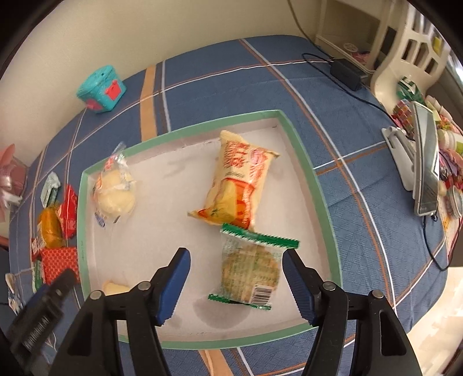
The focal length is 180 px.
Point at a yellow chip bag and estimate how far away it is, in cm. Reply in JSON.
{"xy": [237, 185], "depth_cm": 14.9}
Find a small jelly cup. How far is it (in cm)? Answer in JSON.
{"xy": [114, 288], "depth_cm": 14.6}
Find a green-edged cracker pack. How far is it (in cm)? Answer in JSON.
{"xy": [252, 269], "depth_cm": 14.0}
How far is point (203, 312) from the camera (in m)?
0.16
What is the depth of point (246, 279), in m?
0.14
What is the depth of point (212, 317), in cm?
15.7
